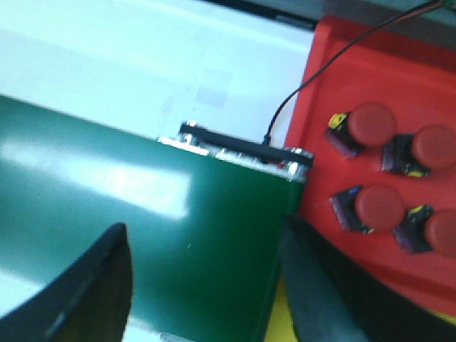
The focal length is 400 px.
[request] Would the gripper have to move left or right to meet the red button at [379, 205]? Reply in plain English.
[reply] In the photo, the red button at [379, 205] is found to the right of the gripper.
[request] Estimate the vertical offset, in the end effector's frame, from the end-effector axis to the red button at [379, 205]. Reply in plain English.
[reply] The TCP, moving up or down in the gripper's own frame to center on the red button at [379, 205], needs to go 87 millimeters down.
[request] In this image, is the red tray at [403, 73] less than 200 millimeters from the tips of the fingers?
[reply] no
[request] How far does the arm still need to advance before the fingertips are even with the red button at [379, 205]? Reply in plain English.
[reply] Along the tool axis, the red button at [379, 205] sits beyond the tool tip by 182 millimeters.
